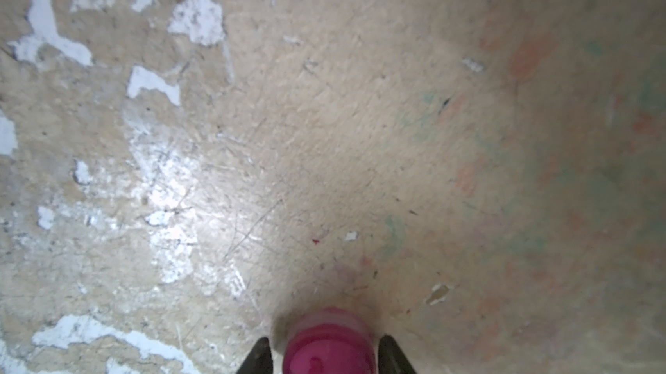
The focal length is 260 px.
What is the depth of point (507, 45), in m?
0.074
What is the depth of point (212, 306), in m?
0.098
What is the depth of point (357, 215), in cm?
8.8
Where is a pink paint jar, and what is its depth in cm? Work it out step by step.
Pixel: (328, 358)
Endpoints: (283, 358), (375, 358)
Apparent size = 375 - 283 = 92 px
Physical size ≈ 3.1 cm
Depth = focal length × physical size / apparent size = 260 × 3.1 / 92 = 8.8 cm
